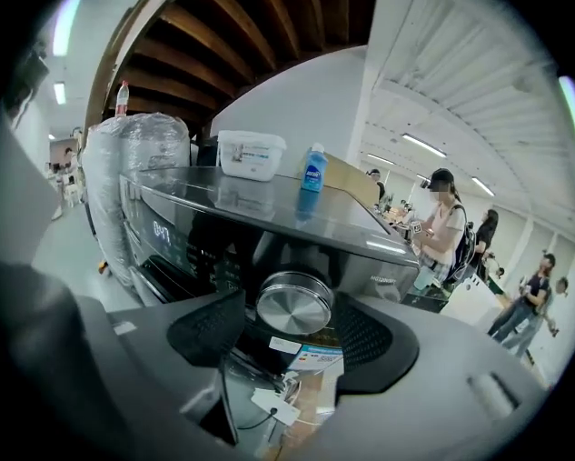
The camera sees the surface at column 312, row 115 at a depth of 116.2 centimeters.
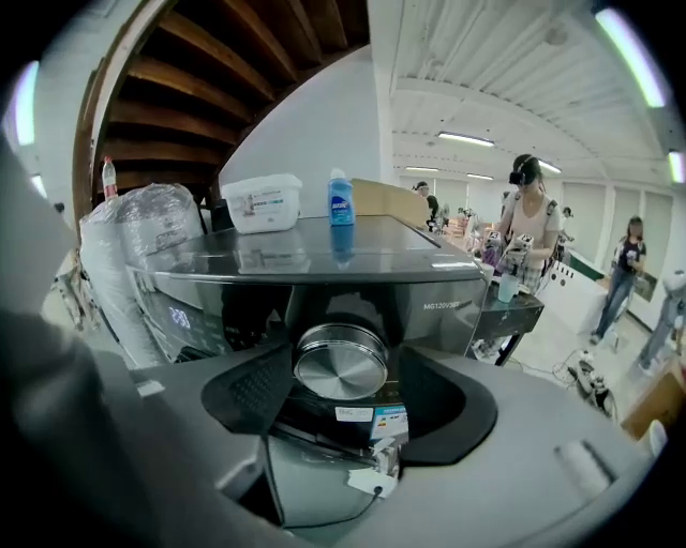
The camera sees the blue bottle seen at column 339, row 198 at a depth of 31.1 centimeters.
